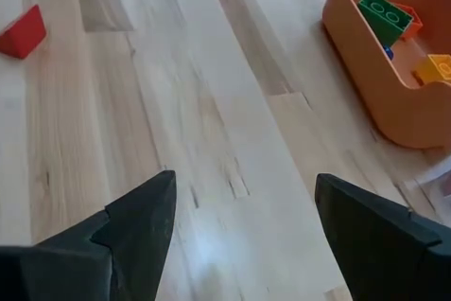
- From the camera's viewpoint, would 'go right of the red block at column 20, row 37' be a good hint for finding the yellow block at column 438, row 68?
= yes
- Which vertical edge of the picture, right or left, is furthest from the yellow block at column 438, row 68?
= left
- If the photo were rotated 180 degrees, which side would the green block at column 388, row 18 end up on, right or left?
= left
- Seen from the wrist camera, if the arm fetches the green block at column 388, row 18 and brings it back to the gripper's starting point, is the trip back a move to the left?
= yes
